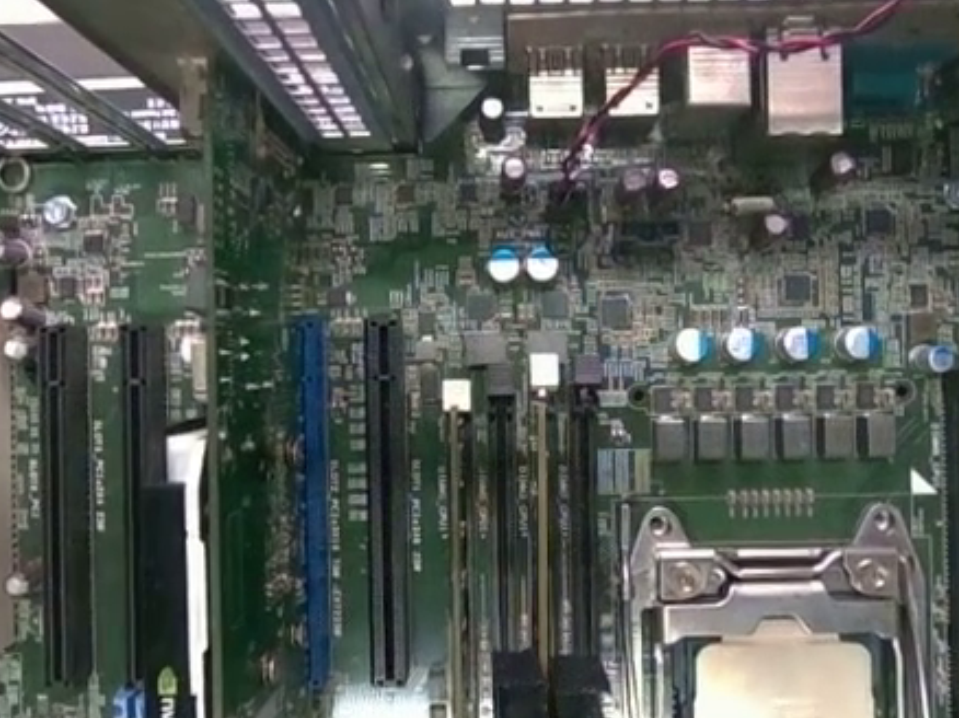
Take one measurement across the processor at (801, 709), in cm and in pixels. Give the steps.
Real span: about 4.3 cm
Endpoints: (697, 709), (874, 709)
Span in pixels = 874 - 697 = 177 px
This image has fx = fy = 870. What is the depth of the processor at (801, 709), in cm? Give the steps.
Depth = focal length * real span / span in pixels = 870 * 4.3 / 177 = 21.1 cm
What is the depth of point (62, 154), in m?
0.217
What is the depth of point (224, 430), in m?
0.153
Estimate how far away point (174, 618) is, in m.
0.150
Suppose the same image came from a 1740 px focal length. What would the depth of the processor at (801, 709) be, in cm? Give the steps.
Depth = focal length * real span / span in pixels = 1740 * 4.3 / 177 = 42.3 cm
